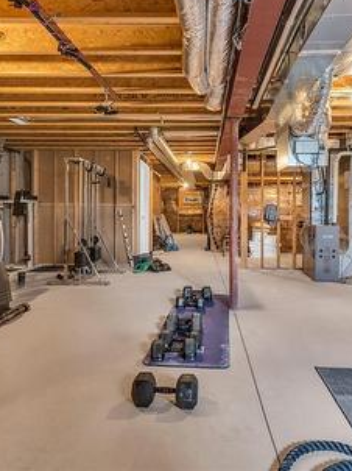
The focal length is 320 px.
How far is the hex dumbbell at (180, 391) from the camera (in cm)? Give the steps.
Edges: (130, 389), (198, 392)
Actual size ~ 37.0 cm
Apparent size = sqrt((198 - 130)**2 + (392 - 389)**2) = 68 px
Distance = focal length * actual size / apparent size = 320 * 37.0 / 68 = 174.1 cm
